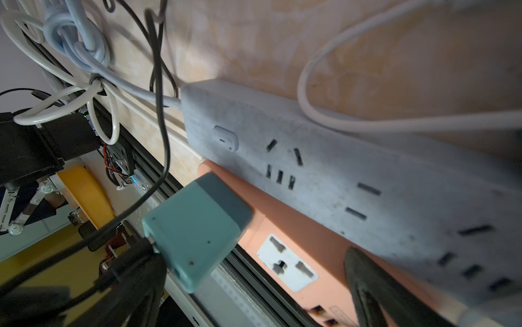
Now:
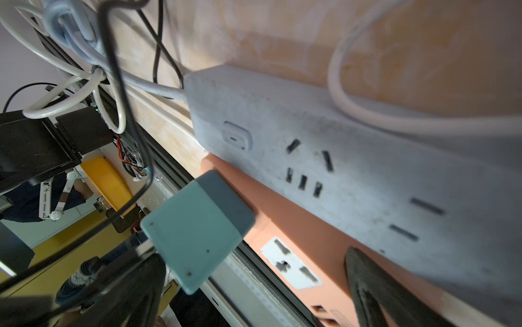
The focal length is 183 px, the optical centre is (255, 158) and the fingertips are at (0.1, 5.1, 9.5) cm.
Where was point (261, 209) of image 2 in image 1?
[255, 207]
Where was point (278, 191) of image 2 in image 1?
[259, 187]
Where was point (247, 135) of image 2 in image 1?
[234, 137]
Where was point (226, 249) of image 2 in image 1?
[226, 241]
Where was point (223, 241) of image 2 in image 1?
[223, 234]
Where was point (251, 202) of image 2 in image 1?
[246, 200]
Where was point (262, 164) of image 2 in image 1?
[246, 162]
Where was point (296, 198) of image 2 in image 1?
[274, 192]
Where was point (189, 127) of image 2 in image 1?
[180, 135]
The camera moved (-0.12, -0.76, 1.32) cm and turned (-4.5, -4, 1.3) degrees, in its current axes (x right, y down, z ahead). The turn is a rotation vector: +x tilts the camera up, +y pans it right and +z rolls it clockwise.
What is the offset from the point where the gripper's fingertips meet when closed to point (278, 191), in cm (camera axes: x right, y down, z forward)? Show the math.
Same point in image 1: (259, 187)
Lens distortion: small
Without the rotation = (259, 187) rotated by (4.5, 4, -1.3) degrees = (272, 172)
Parallax in y = 172 − 191 = -19 px
Pixels from centre = 172 − 158 = 14 px
Depth = (focal length × move down − pixels from centre × move ahead) / parallax = (183 × (-0.76) − 14 × 1.32) / (-19) = (-139.08 − 18.48) / (-19) = -157.56 / (-19) = 8.3 cm
Right of the camera = (x − centre x) × depth / focal length = (278 − 255) × 8.3 / 183 = 1.0 cm
Down from the camera = (y − centre y) × depth / focal length = (191 − 158) × 8.3 / 183 = 1.5 cm
Offset = (right, down, depth) − fingertips = (1.0, 1.5, 8.3) − (0.1, 5.1, 9.5) = (0.9, -3.6, -1.2) cm
Between the fingers? no
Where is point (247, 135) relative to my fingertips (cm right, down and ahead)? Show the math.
Same point in image 1: (234, 137)
Lens distortion: small
Without the rotation = (234, 137) rotated by (4.5, 4, -1.3) degrees = (246, 123)
Parallax in y = 123 − 135 = -12 px
Pixels from centre = 123 − 158 = -35 px
Depth = (focal length × move down − pixels from centre × move ahead) / parallax = (183 × (-0.76) − (-35) × 1.32) / (-12) = (-139.08 − (-46.2)) / (-12) = -92.88 / (-12) = 7.7 cm
Right of the camera = (x − centre x) × depth / focal length = (247 − 255) × 7.7 / 183 = -0.3 cm
Down from the camera = (y − centre y) × depth / focal length = (135 − 158) × 7.7 / 183 = -1.0 cm
Offset = (right, down, depth) − fingertips = (-0.3, -1.0, 7.7) − (0.1, 5.1, 9.5) = (-0.4, -6.1, -1.8) cm
Between the fingers? no
